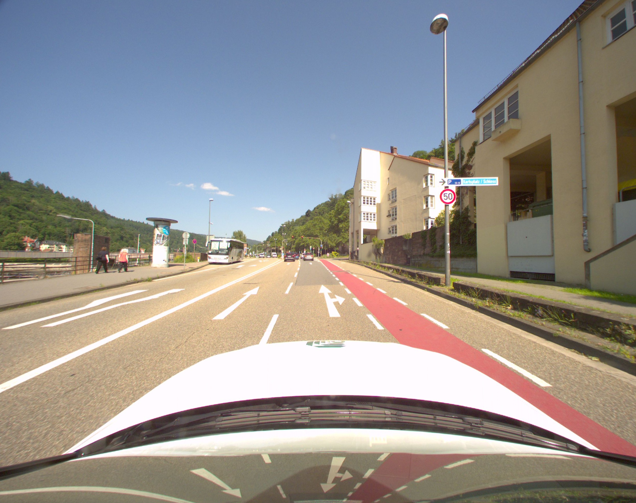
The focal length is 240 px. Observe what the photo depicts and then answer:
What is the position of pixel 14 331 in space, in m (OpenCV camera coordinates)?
(-6.33, 1.66, 4.89)

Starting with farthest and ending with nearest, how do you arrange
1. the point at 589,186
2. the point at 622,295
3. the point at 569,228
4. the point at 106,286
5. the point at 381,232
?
the point at 381,232 → the point at 106,286 → the point at 569,228 → the point at 589,186 → the point at 622,295

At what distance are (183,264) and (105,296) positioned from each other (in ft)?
61.7

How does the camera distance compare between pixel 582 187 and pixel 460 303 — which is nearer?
pixel 460 303

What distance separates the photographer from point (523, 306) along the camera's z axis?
511 cm

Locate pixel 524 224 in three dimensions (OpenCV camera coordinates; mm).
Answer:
(8857, -1090, 10408)

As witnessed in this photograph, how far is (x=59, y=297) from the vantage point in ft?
27.6

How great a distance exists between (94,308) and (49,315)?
87 cm

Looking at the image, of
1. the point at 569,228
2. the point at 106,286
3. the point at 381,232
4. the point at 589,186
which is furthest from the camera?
the point at 381,232

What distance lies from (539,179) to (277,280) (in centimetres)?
1593

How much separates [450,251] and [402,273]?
486cm

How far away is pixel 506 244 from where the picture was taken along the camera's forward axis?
37.4 feet

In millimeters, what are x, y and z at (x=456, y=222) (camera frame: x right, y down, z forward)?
(8978, -1854, 15998)

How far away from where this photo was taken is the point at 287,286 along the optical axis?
34.6 ft

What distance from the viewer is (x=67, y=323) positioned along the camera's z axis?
5.40m

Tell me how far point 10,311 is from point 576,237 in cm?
1813

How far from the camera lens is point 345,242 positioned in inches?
2506

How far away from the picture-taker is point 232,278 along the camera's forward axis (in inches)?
561

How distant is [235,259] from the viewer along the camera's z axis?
35963 mm

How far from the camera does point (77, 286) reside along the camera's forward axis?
406 inches

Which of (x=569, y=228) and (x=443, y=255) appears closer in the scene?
(x=569, y=228)

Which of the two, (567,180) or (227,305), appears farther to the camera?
(567,180)

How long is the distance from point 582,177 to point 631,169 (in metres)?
4.18
